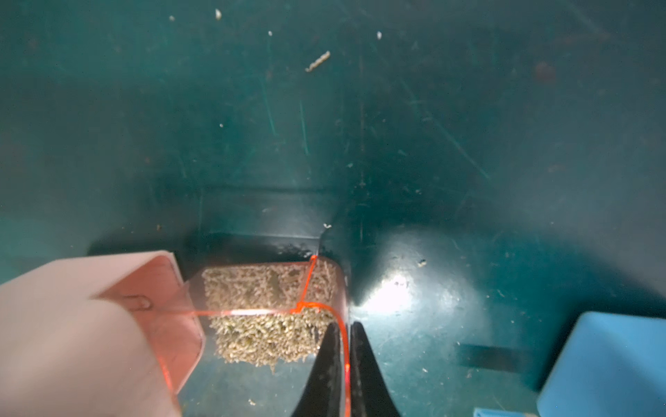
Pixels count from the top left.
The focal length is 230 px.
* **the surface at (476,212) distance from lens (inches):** 3.5
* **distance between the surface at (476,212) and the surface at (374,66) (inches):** 2.4
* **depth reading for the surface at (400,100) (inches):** 3.1
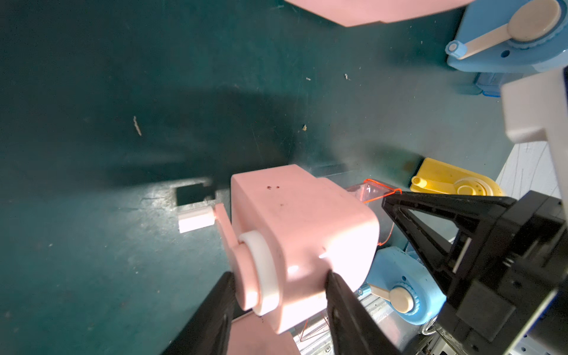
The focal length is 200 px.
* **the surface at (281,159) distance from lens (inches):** 5.8
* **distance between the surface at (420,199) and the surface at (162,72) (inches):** 7.6
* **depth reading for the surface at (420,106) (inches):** 8.4
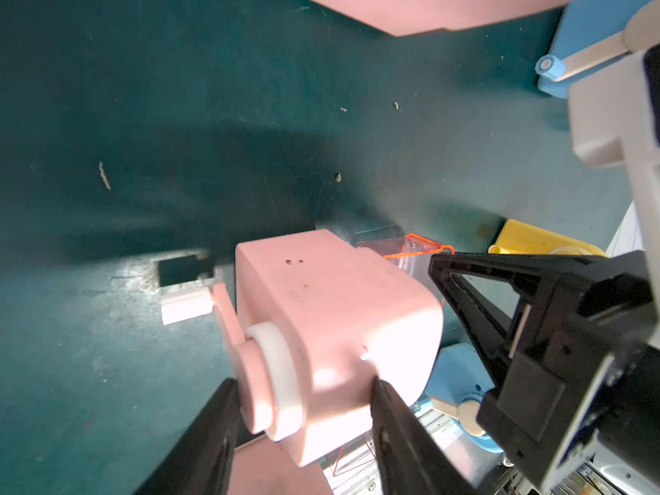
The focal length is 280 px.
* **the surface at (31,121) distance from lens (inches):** 3.0
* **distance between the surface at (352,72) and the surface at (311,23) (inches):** 1.1
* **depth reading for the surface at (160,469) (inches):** 2.3
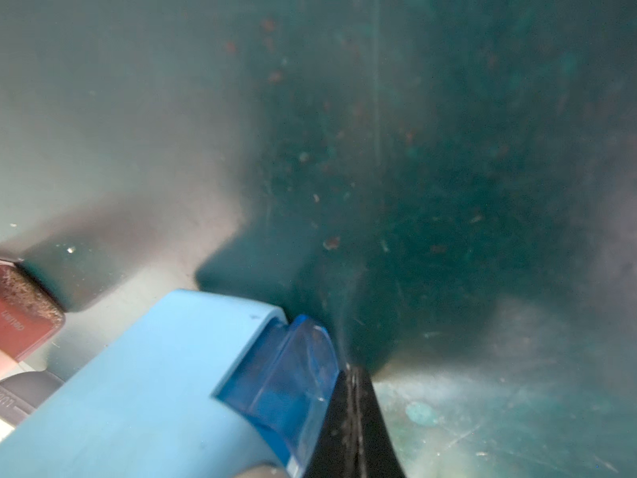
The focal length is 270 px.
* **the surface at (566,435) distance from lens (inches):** 2.8
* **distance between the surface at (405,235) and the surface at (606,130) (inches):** 1.4
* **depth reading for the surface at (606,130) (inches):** 1.4
